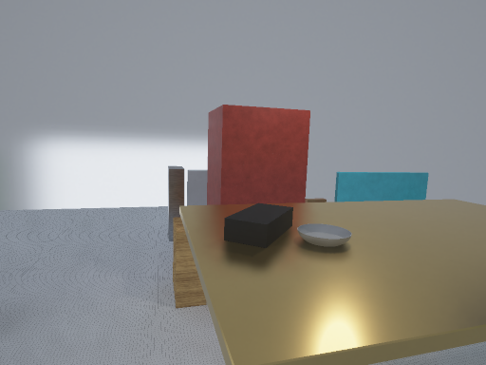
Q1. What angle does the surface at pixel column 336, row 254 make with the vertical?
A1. Roughly 90°.

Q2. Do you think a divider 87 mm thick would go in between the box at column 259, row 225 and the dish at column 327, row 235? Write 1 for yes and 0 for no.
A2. 0

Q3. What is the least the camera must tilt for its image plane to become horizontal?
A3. Roughly 83°.

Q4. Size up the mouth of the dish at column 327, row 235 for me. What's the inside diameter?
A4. Roughly 146 mm.

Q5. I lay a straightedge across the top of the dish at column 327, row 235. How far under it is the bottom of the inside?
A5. Roughly 22 mm.

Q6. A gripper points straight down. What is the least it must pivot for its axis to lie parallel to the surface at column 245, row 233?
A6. Roughly 0°.

